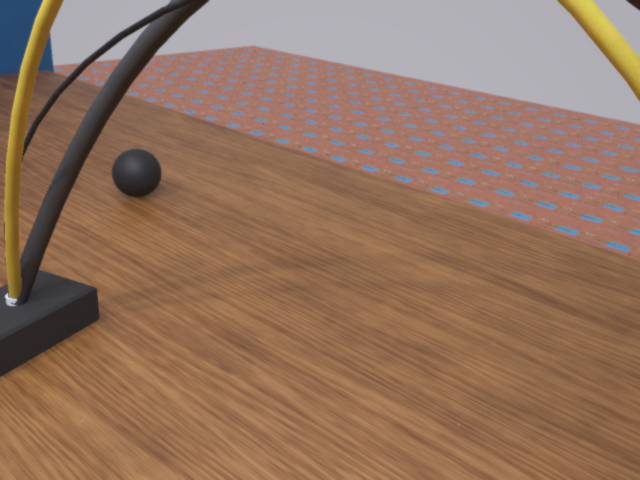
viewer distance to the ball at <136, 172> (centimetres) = 76.3
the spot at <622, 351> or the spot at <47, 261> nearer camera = spot at <622, 351>
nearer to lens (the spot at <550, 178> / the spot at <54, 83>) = spot at <54, 83>
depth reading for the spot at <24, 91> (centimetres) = 40.0
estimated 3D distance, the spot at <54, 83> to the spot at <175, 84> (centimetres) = 385.9
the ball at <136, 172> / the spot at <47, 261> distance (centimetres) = 15.8
